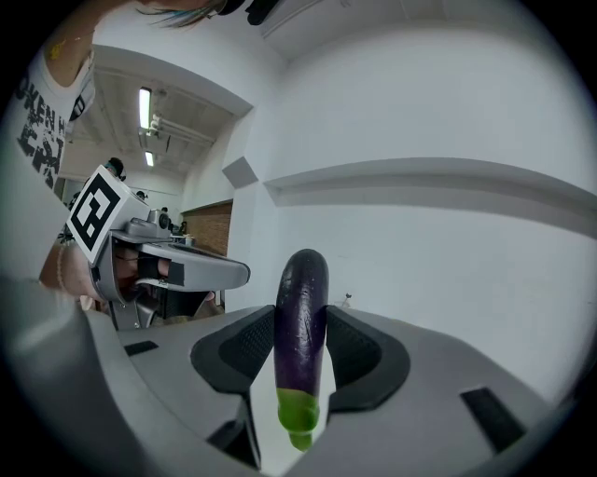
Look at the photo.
1. Give the depth of the eggplant relative to the camera.
approximately 0.10 meters
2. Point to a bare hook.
no bare hook visible
